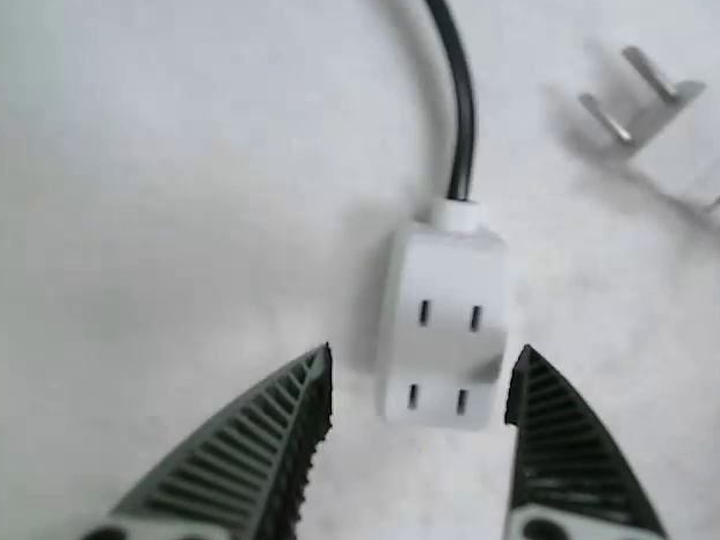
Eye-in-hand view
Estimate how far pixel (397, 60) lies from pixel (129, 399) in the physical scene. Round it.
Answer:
~0.13 meters.
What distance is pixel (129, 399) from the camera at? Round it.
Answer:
~0.17 meters.
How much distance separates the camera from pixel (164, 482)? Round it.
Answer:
~0.09 meters.
